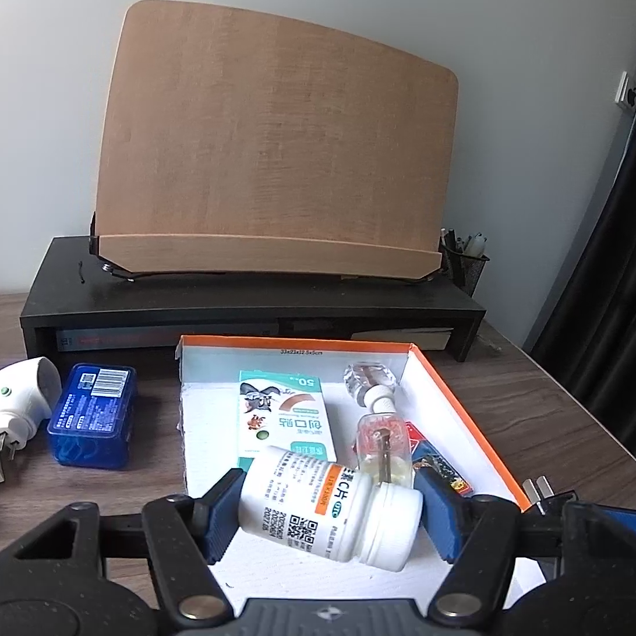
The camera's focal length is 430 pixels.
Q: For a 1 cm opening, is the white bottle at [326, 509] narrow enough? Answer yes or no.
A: no
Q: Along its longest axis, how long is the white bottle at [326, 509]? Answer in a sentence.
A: The length of the white bottle at [326, 509] is about 5.5 cm.
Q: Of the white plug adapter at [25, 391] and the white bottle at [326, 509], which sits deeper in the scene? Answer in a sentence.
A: Measured from the camera, the farther of the white plug adapter at [25, 391] and the white bottle at [326, 509] is the white plug adapter.
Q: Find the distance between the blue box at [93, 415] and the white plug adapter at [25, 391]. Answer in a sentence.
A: Measured point to point, the blue box at [93, 415] and the white plug adapter at [25, 391] are 6.0 cm apart.
